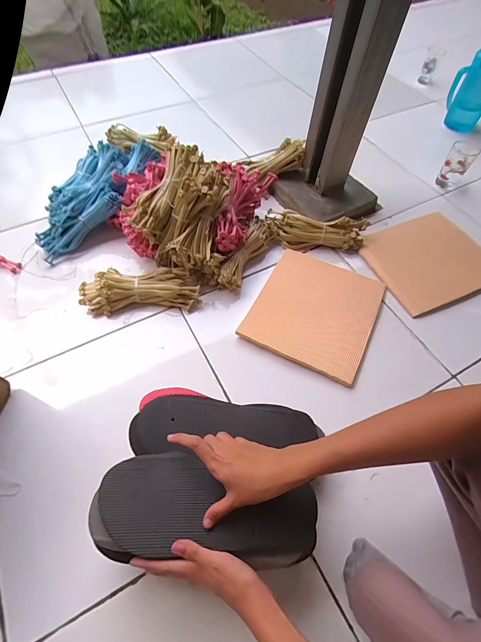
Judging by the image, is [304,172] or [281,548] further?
[304,172]

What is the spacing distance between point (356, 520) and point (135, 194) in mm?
743

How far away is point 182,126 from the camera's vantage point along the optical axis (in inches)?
44.18

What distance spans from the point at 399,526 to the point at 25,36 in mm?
1956

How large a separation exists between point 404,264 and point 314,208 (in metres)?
0.25

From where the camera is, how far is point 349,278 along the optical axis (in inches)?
27.65

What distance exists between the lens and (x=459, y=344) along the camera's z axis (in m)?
0.63

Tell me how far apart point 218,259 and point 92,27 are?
136.5cm

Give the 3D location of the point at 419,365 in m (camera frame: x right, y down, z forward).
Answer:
(0.340, 0.086, 0.605)

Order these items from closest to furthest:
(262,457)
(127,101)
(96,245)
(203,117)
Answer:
(262,457)
(96,245)
(203,117)
(127,101)

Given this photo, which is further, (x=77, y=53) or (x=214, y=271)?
(x=77, y=53)

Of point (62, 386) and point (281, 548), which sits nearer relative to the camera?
point (281, 548)

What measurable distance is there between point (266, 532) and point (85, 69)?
1738 mm

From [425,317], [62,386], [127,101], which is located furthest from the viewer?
[127,101]

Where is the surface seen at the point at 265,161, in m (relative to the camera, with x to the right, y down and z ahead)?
(0.064, -0.397, 0.799)

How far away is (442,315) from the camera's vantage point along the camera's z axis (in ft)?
2.17

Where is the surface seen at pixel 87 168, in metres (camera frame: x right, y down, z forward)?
(-0.386, -0.383, 0.810)

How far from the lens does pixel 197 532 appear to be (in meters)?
0.37

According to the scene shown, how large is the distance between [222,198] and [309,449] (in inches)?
20.06

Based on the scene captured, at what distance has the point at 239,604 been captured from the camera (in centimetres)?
31.7

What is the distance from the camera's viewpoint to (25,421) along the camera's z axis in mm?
535

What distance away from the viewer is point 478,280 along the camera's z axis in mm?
694

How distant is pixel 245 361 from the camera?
600 mm
